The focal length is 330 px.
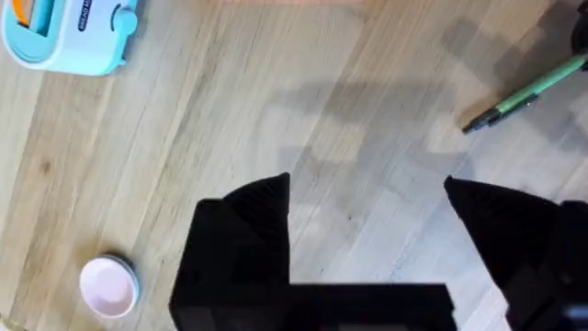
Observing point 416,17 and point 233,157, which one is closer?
point 416,17

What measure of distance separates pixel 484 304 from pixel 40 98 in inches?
21.73

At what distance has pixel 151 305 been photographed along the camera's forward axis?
16.63 inches

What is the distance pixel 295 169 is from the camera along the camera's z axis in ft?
1.167

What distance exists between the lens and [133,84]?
14.88 inches

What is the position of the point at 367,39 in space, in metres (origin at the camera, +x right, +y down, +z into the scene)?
(0.073, -0.124, 0.321)

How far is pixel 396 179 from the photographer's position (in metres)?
0.336

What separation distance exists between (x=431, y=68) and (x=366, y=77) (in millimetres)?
60

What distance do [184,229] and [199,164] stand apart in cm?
8.2

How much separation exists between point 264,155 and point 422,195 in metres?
0.167

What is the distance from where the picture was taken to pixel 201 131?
37.0 centimetres

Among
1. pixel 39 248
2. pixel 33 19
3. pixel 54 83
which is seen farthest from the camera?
pixel 39 248

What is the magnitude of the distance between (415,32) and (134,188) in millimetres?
349

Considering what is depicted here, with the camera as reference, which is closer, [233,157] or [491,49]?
[491,49]

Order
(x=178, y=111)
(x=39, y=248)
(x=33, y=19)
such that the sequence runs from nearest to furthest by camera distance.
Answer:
(x=33, y=19)
(x=178, y=111)
(x=39, y=248)

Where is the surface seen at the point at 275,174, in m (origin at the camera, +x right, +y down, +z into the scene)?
(-0.018, 0.006, 0.361)

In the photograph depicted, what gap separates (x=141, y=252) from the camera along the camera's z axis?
413mm

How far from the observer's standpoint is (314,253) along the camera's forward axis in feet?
1.202

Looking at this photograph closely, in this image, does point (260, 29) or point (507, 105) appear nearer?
point (507, 105)

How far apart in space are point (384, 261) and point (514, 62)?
0.225 m

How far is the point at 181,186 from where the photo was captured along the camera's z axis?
15.21 inches

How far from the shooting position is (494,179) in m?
0.318

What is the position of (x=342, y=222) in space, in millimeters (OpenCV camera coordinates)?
(54, 56, 354)
